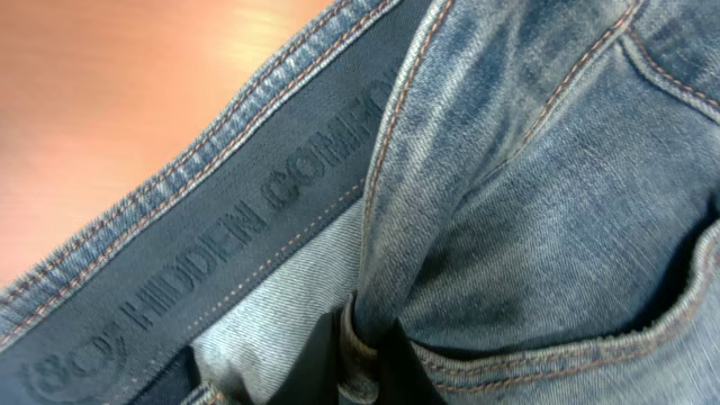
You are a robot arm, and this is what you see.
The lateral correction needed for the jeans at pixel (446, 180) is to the right.
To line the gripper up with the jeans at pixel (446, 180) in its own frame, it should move 0.022 meters to the right and 0.038 meters up.
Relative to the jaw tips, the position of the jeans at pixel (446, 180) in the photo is higher.
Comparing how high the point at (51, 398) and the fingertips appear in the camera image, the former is lower.
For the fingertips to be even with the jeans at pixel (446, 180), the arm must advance 0.012 meters.
